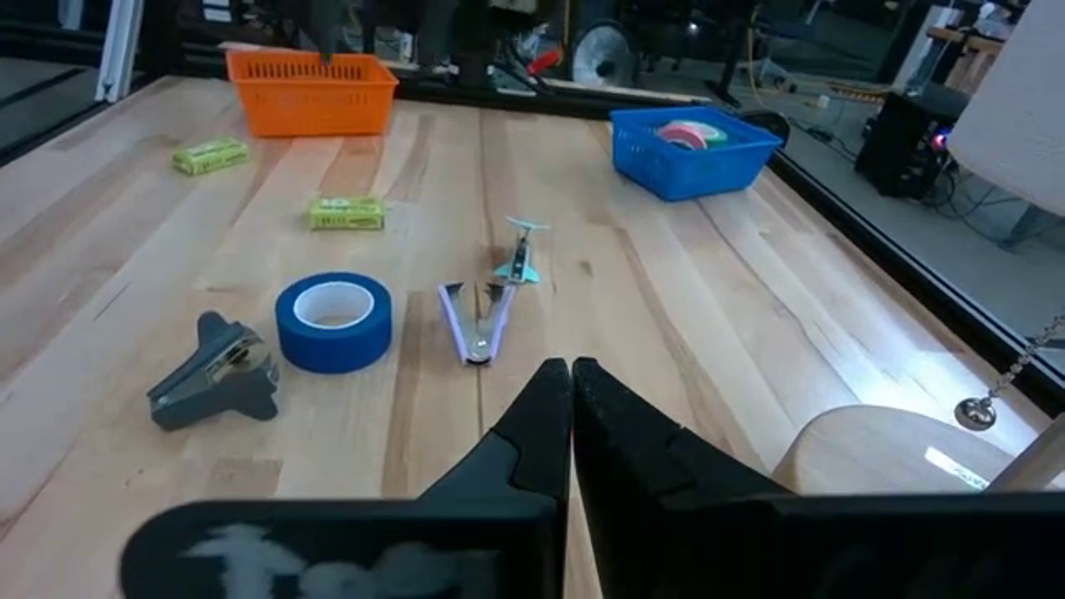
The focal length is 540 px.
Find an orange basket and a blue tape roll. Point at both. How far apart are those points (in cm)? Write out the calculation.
Orange basket: at (305, 97), depth ≈ 51.3 cm
Blue tape roll: at (335, 306), depth ≈ 29.7 cm
Gap across the image ≈ 22.3 cm
Depth gap = 51.3 - 29.7 = 21.6 cm
Total distance = sqrt(gap across the image^2 + depth gap^2) = sqrt(22.3^2 + 21.6^2) = 31.0 cm
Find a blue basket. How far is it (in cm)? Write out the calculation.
Pixel: (683, 173)
Edge pixels: (613, 157), (774, 149)
Apparent size = sqrt((774 - 613)^2 + (157 - 149)^2) = 161 px
Real size ≈ 16.1 cm
Distance from the camera = focal length * real size / apparent size = 540 * 16.1 / 161 = 54.0 cm
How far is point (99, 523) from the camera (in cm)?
20.7
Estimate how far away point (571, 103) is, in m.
0.703
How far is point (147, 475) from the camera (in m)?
0.226
